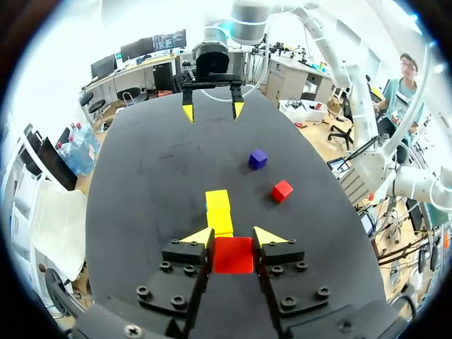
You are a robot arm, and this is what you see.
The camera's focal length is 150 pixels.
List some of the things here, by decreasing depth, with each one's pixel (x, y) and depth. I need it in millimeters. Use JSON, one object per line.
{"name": "white plastic bin", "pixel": [313, 115], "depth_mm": 1840}
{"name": "white cabinet", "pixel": [287, 78], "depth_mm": 1522}
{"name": "black office chair", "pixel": [347, 112], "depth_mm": 1351}
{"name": "black office chair", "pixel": [131, 96], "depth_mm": 1160}
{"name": "purple cube", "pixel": [258, 159], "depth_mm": 330}
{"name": "yellow cube", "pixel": [216, 199], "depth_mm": 199}
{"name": "yellow cube", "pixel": [220, 220], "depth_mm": 182}

